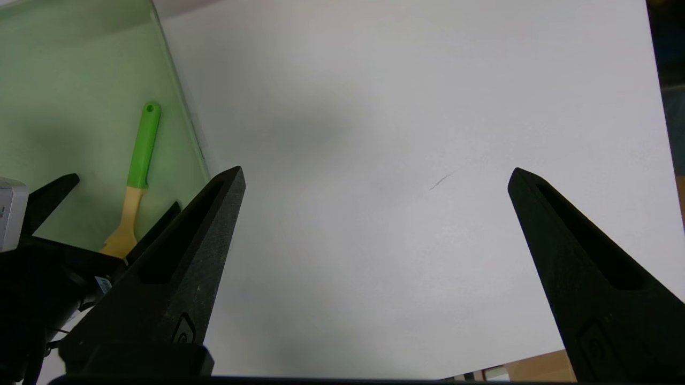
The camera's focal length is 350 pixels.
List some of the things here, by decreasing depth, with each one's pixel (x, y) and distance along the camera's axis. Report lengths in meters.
green pastry brush: [123, 239]; 0.314 m
green tray: [77, 77]; 0.311 m

